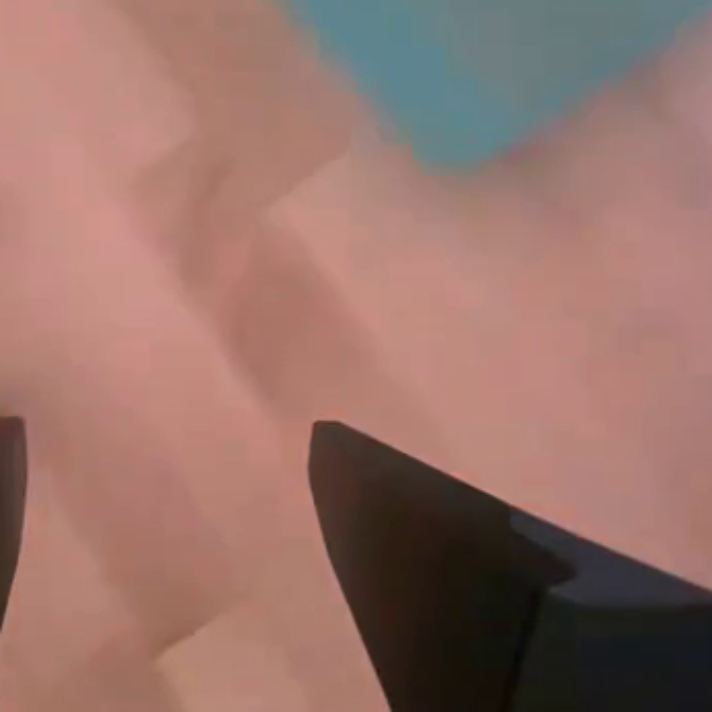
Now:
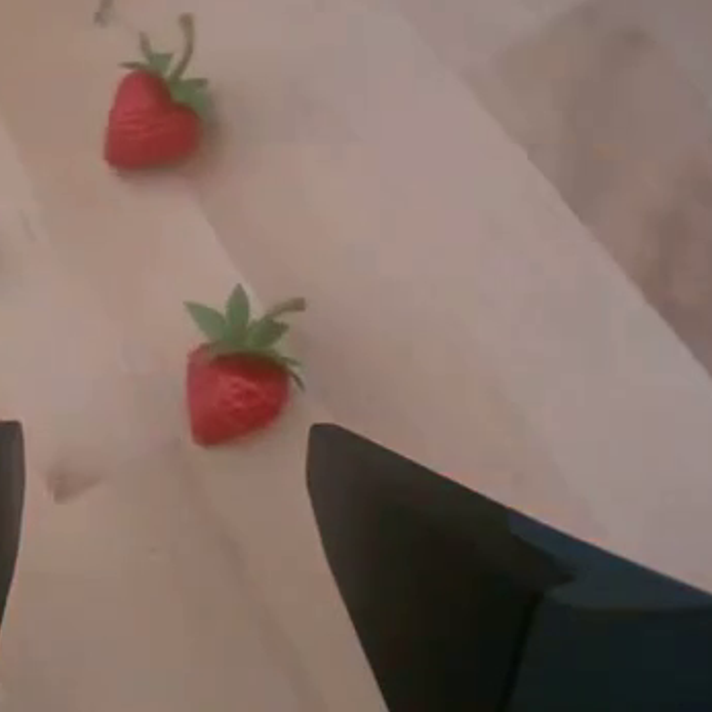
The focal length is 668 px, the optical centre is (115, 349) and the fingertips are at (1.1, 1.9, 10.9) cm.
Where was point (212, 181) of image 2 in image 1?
out of view
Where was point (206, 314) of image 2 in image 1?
out of view
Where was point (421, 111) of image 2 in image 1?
[85, 216]
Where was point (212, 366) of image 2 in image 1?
out of view
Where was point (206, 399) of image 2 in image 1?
out of view
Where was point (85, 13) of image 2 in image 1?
out of view
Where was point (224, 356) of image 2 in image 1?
out of view
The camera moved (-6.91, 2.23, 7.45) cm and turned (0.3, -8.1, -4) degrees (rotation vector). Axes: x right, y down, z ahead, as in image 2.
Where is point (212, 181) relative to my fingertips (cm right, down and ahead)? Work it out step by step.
Same point in image 1: out of view, so can't triangulate
Estimated depth ≈ 23.4 cm
Right of the camera = (x - centre x) × depth / focal length = (212 - 115) × 23.4 / 668 = 3.4 cm
Down from the camera = (y - centre y) × depth / focal length = (181 - 349) × 23.4 / 668 = -5.9 cm
Offset = (right, down, depth) - fingertips = (3.4, -5.9, 23.4) - (1.1, 1.9, 10.9) = (2.3, -7.8, 12.5) cm
Between the fingers? no
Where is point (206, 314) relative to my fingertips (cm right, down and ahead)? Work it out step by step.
Same point in image 1: out of view, so can't triangulate
Estimated depth ≈ 21.5 cm
Right of the camera = (x - centre x) × depth / focal length = (206 - 115) × 21.5 / 668 = 2.9 cm
Down from the camera = (y - centre y) × depth / focal length = (314 - 349) × 21.5 / 668 = -1.1 cm
Offset = (right, down, depth) - fingertips = (2.9, -1.1, 21.5) - (1.1, 1.9, 10.9) = (1.8, -3.0, 10.6) cm
Between the fingers? no
